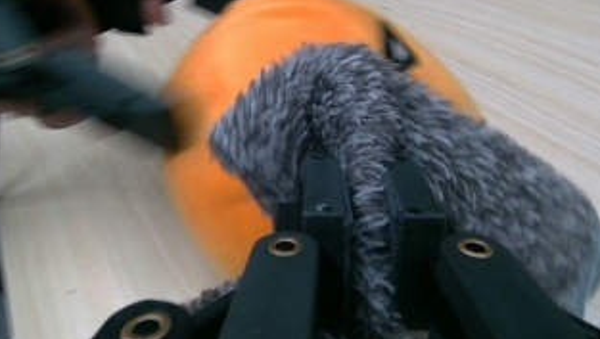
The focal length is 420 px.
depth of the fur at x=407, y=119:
10.4 cm
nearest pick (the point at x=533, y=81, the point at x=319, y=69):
the point at x=319, y=69
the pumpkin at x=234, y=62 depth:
12.7 cm
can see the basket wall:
N
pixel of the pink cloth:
not in view
